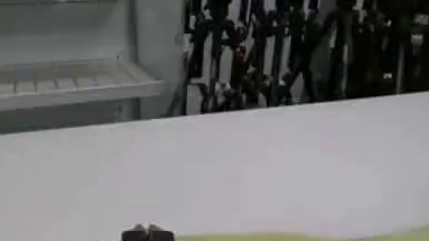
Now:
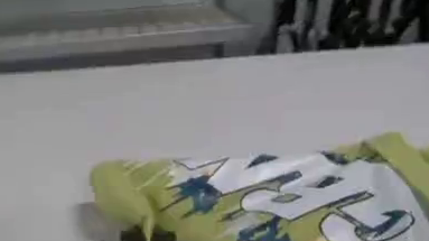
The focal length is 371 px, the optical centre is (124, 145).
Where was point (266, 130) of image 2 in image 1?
[175, 202]
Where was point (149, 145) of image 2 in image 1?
[57, 227]
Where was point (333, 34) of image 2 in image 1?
[234, 88]
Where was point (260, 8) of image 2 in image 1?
[169, 65]
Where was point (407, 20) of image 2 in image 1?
[293, 75]
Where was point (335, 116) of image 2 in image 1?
[238, 182]
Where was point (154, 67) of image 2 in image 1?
[65, 132]
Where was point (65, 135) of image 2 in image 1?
out of view
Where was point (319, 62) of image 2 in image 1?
[223, 123]
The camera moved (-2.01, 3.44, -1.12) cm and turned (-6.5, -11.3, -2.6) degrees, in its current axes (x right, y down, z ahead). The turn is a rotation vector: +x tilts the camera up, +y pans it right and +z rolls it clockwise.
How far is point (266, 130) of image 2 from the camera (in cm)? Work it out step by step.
Match in image 1: (175, 202)
Lens distortion: small
Corrected for the turn = (175, 202) rotated by (6.5, 11.3, 2.6) degrees = (250, 165)
Disparity in y = 165 - 130 = 35 px
Pixels from centre = 165 - 145 = 20 px
Depth = (focal length * move down - pixels from centre * move ahead) / disparity = (371 * 3.44 - 20 * (-1.12)) / 35 = (1276.24 - (-22.4)) / 35 = 1298.64 / 35 = 37.1 cm
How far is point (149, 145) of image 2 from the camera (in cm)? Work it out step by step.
Match in image 1: (57, 227)
Lens distortion: small
Corrected for the turn = (57, 227) rotated by (6.5, 11.3, 2.6) degrees = (129, 181)
Disparity in y = 181 - 145 = 36 px
Pixels from centre = 181 - 145 = 36 px
Depth = (focal length * move down - pixels from centre * move ahead) / disparity = (371 * 3.44 - 36 * (-1.12)) / 36 = (1276.24 - (-40.32)) / 36 = 1316.56 / 36 = 36.6 cm
